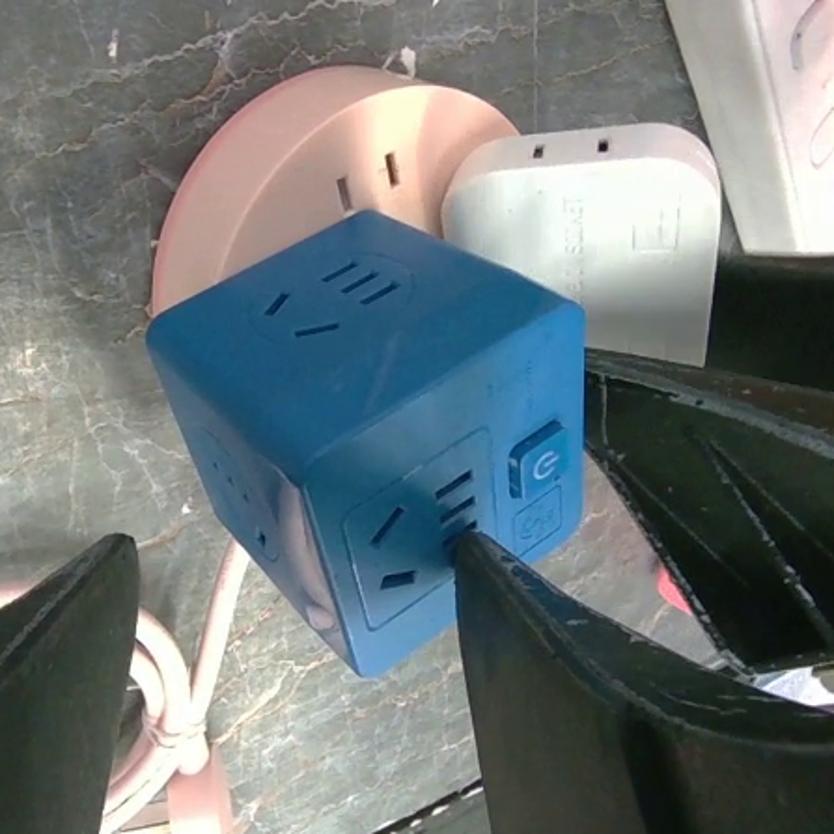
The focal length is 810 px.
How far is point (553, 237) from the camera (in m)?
0.172
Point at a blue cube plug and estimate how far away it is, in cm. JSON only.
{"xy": [374, 364], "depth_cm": 13.0}
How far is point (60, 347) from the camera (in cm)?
18.3
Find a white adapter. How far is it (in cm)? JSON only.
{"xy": [588, 206], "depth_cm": 16.7}
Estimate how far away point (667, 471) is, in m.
0.169
